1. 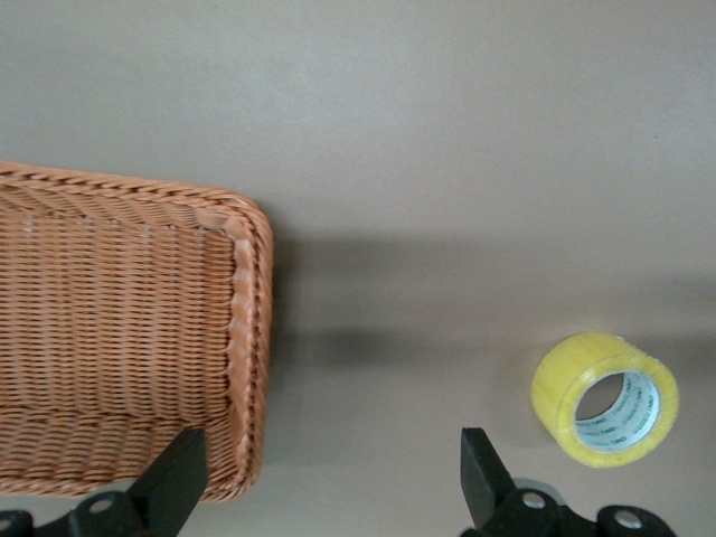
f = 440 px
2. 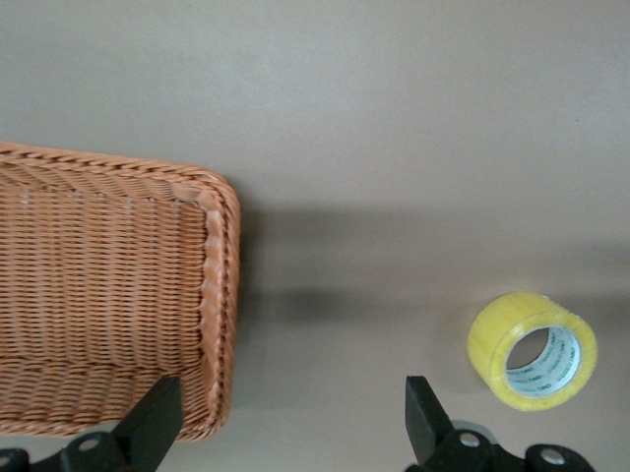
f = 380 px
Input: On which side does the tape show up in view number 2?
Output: right
